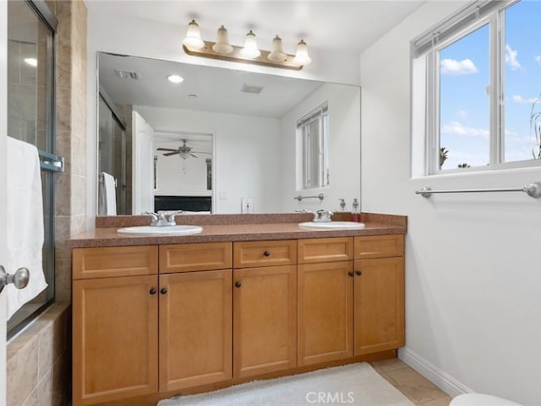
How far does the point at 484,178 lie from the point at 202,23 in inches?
76.6

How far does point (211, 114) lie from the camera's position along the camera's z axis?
90.6 inches

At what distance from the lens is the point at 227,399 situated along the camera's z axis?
1.68 m

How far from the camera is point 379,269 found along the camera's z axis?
2.01 metres

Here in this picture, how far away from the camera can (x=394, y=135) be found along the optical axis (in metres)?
2.15

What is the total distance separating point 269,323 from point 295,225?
0.73 meters

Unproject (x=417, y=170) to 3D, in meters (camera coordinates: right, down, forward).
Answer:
(0.95, -0.21, 2.00)

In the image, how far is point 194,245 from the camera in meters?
1.64

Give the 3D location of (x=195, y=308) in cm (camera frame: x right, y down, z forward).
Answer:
(-39, 55, 165)

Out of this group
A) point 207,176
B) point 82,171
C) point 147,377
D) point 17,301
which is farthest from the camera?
point 207,176

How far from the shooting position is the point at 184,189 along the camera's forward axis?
2218 millimetres

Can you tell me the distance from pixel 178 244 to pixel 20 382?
30.5 inches

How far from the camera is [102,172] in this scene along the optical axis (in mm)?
2028

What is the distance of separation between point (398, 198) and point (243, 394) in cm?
154

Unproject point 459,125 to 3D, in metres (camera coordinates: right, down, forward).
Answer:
(1.10, -0.45, 1.80)

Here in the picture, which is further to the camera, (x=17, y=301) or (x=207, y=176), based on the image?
(x=207, y=176)

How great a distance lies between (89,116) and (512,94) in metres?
2.35

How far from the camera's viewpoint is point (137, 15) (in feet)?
6.64

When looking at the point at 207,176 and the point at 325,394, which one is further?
the point at 207,176

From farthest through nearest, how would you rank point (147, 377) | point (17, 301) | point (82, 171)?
point (82, 171), point (147, 377), point (17, 301)

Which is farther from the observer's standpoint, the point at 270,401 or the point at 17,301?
the point at 270,401

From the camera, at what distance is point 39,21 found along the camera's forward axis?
1517mm

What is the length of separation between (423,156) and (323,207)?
0.84 m
